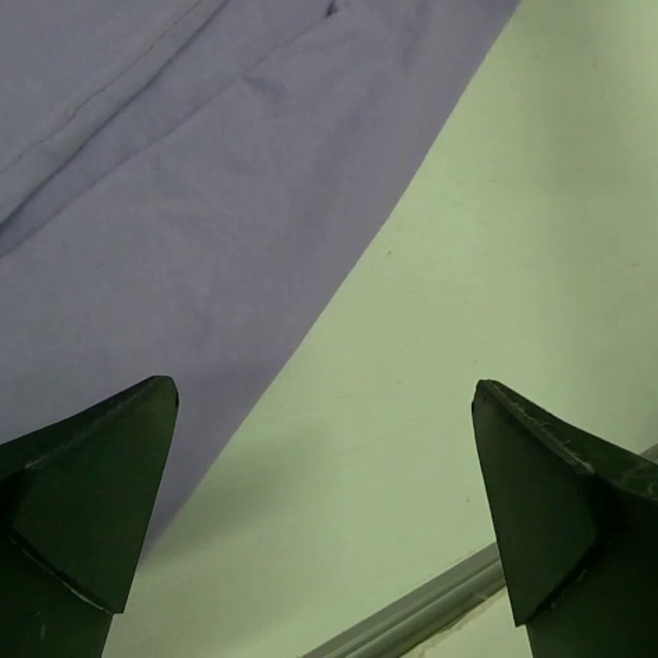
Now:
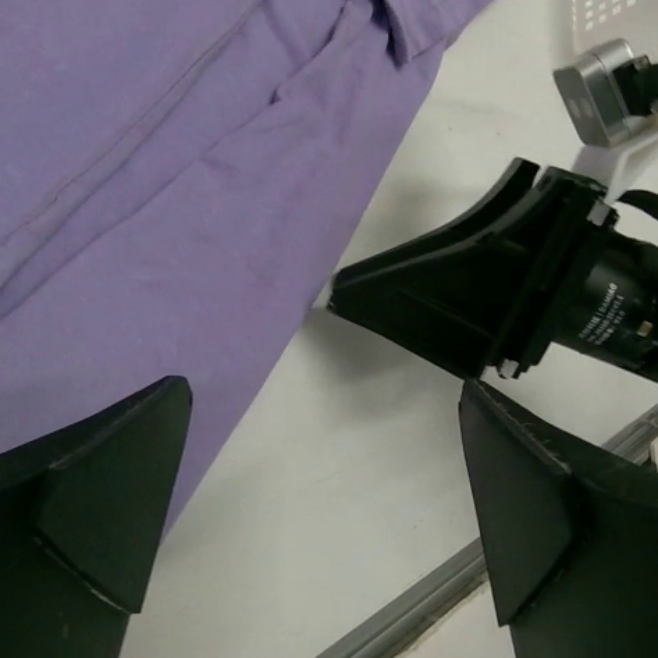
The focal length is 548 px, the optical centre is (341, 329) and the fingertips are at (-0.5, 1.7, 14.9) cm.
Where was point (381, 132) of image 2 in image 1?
[455, 56]
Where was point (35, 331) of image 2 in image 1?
[52, 263]
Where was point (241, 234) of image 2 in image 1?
[287, 165]
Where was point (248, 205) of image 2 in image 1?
[296, 132]
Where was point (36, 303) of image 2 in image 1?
[54, 232]
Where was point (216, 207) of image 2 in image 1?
[259, 134]
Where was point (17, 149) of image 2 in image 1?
[35, 57]
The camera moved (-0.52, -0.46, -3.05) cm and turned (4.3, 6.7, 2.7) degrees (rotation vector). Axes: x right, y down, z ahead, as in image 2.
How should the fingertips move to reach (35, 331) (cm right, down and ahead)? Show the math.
Same point in image 1: (52, 263)
Lens distortion: small
Without the rotation = (52, 263) rotated by (-4.3, -6.7, -2.7) degrees = (-36, 317)
Disparity in x = -36 − 35 = -71 px
Pixels from centre = -36 − 341 = -377 px
Depth = (focal length × move right − pixels from centre × move ahead) / disparity = (548 × (-0.52) − (-377) × (-3.05)) / (-71) = (-284.96 − 1149.85) / (-71) = -1434.81 / (-71) = 20.2 cm
Right of the camera ≈ -11.4 cm
Down from the camera ≈ 0.1 cm
From the fingertips = (right, down, depth) − fingertips = (-11.4, 0.1, 20.2) − (-0.5, 1.7, 14.9) = (-10.9, -1.6, 5.3) cm
Would the fingertips close on that exact spot? no
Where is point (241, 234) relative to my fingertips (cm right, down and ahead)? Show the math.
Same point in image 1: (287, 165)
Lens distortion: small
Without the rotation = (287, 165) rotated by (-4.3, -6.7, -2.7) degrees = (216, 210)
Disparity in x = 216 − 241 = -25 px
Pixels from centre = 216 − 341 = -125 px
Depth = (focal length × move right − pixels from centre × move ahead) / disparity = (548 × (-0.52) − (-125) × (-3.05)) / (-25) = (-284.96 − 381.25) / (-25) = -666.21 / (-25) = 26.6 cm
Right of the camera = (x − centre x) × depth / focal length = (241 − 341) × 26.6 / 548 = -4.9 cm
Down from the camera = (y − centre y) × depth / focal length = (234 − 329) × 26.6 / 548 = -4.6 cm
From the fingertips = (right, down, depth) − fingertips = (-4.9, -4.6, 26.6) − (-0.5, 1.7, 14.9) = (-4.4, -6.3, 11.7) cm
Would the fingertips close on that exact spot? no
